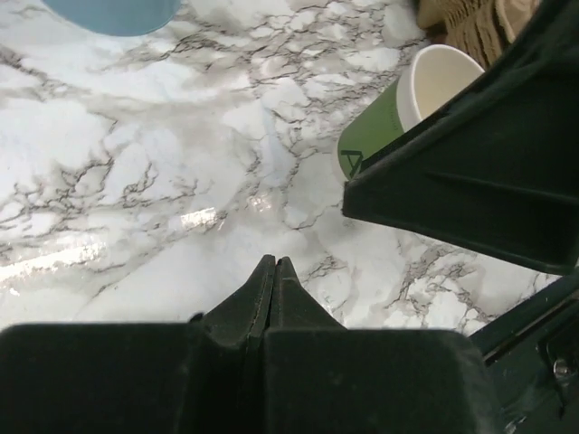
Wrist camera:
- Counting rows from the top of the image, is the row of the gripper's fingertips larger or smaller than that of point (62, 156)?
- Larger.
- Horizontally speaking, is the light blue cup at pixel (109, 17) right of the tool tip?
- No.
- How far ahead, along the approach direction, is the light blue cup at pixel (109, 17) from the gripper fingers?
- About 17.1 centimeters.
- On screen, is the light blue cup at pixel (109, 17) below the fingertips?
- No.
